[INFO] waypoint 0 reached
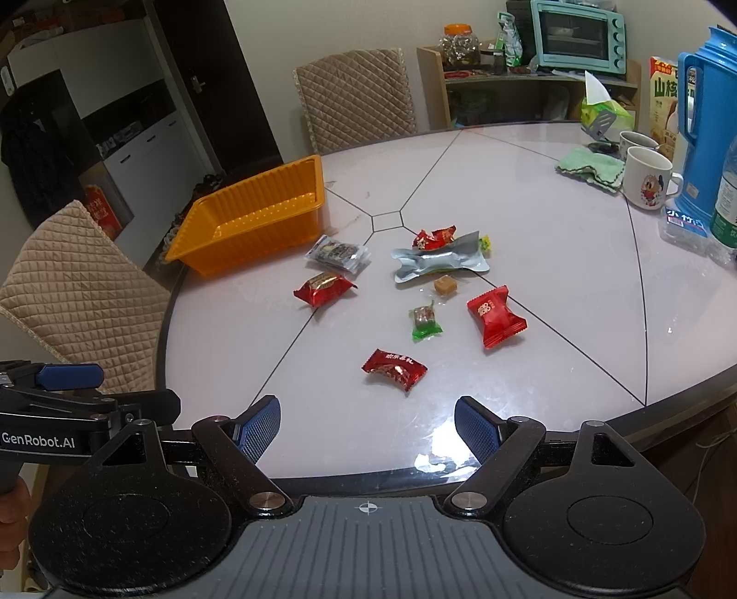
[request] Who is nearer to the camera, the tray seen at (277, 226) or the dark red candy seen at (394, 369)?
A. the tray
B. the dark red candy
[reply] B
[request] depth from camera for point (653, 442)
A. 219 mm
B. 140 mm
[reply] A
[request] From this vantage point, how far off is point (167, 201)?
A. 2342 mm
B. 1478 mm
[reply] A
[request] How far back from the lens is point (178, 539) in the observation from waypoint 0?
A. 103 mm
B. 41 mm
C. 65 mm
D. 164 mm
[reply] B
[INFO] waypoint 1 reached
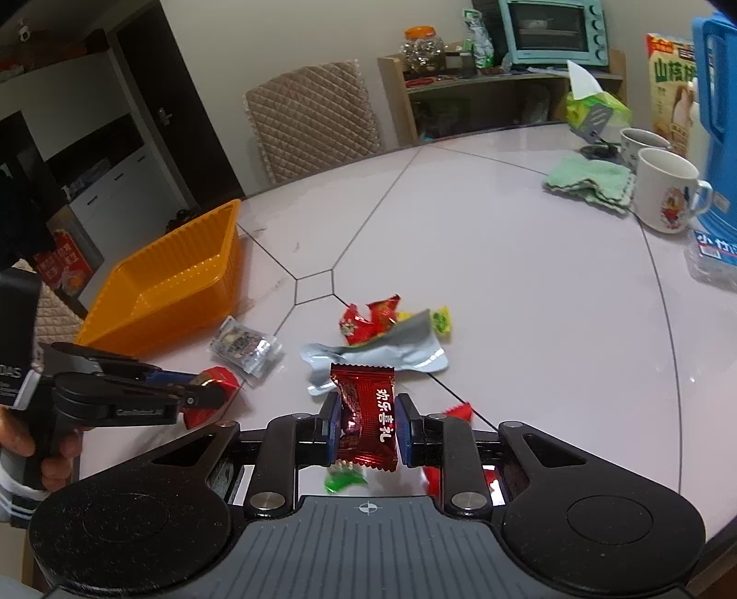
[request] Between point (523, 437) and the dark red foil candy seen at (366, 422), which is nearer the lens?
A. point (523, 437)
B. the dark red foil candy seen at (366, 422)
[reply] A
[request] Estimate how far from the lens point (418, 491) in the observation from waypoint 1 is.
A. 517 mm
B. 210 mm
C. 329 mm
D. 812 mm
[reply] B
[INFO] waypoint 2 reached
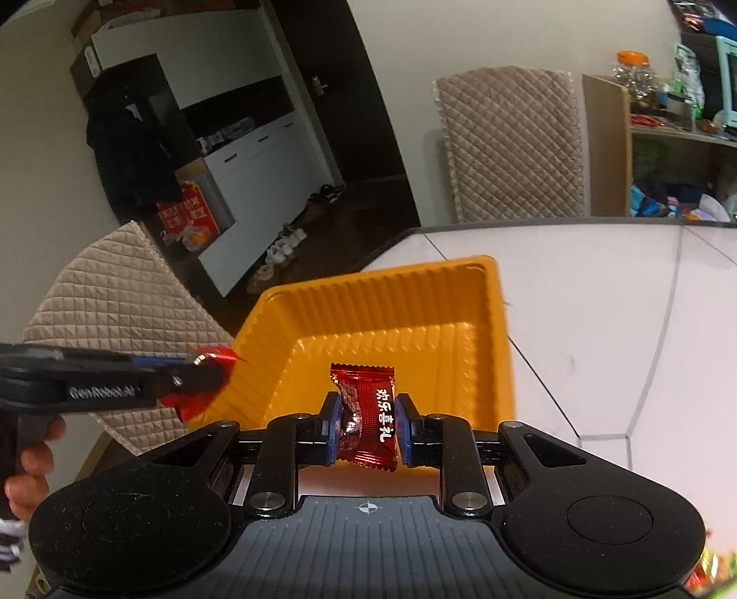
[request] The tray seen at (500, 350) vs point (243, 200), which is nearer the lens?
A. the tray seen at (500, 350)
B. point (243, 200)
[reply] A
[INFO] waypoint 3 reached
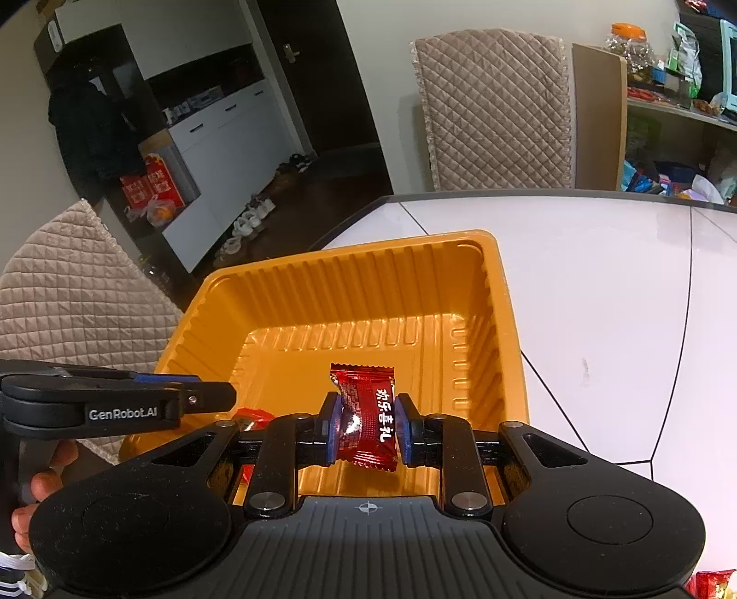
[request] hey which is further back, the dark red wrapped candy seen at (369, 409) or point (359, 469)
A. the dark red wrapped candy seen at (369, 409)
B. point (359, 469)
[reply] B
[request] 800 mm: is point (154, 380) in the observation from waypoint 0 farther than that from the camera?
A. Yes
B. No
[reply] B
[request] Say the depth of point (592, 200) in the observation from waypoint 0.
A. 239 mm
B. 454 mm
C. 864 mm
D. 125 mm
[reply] B
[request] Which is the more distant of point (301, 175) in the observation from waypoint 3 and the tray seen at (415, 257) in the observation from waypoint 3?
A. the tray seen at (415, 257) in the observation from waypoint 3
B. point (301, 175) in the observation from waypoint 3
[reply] B
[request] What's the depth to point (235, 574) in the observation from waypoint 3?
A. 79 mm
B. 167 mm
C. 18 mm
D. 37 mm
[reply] D
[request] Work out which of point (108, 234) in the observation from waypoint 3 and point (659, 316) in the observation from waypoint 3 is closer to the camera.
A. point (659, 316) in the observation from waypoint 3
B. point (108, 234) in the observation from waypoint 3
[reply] A
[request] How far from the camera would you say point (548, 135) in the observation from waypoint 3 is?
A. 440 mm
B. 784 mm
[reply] B
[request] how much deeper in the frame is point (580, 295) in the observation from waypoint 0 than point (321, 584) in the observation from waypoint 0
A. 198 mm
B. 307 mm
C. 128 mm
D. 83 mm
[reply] B
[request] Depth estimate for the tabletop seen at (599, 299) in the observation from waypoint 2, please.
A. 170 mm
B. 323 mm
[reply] B
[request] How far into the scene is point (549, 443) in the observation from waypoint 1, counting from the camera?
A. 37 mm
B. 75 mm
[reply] B
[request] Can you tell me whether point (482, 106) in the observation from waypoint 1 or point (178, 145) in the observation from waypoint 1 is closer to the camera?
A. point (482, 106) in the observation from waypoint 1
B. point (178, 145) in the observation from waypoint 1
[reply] A
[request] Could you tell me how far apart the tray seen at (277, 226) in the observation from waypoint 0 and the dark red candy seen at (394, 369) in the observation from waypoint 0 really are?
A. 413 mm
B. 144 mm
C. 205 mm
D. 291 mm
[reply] D
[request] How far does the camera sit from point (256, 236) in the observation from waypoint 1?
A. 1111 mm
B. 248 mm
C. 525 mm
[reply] C
